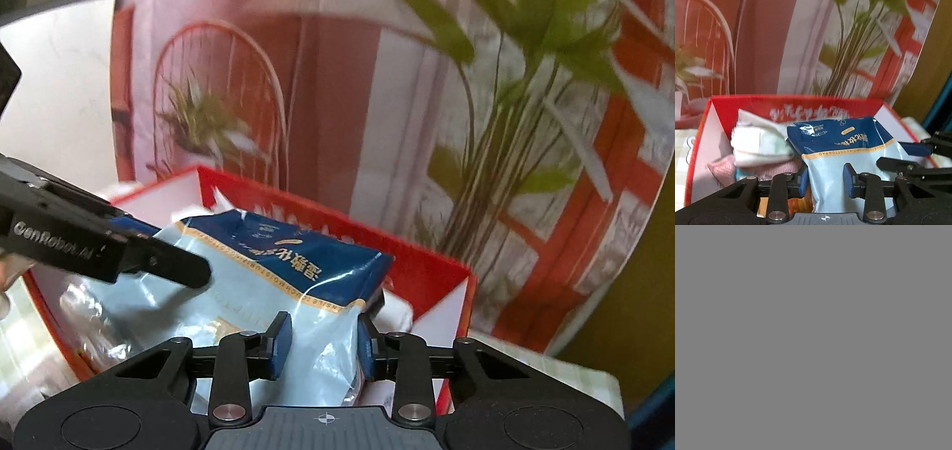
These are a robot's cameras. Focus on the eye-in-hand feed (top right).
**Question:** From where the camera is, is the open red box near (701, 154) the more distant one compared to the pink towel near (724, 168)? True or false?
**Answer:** false

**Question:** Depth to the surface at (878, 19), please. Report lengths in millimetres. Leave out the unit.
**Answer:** 340

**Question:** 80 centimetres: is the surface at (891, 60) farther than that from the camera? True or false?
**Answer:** false

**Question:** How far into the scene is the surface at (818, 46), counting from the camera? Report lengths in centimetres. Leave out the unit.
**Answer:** 36.8

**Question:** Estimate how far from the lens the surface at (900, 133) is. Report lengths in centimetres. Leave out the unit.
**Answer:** 24.4

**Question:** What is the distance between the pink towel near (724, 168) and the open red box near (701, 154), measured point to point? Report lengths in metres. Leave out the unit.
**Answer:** 0.035

